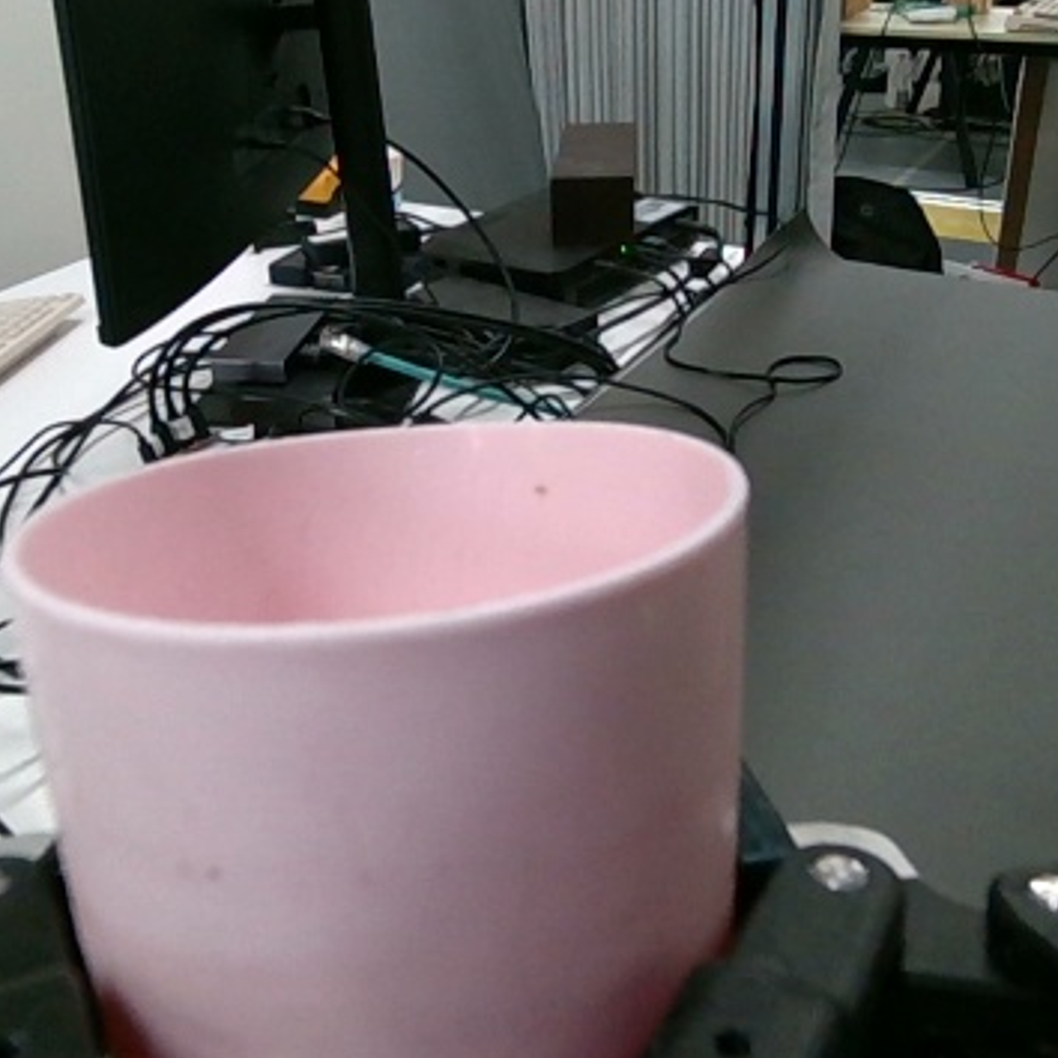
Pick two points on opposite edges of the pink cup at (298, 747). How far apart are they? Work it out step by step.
Actual span ≈ 6.5 cm
Endpoints: (40, 747), (739, 747)
Span in the image = 739 - 40 = 699 px
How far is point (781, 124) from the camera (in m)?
1.21
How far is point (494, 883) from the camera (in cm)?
9.6
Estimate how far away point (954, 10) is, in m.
2.61
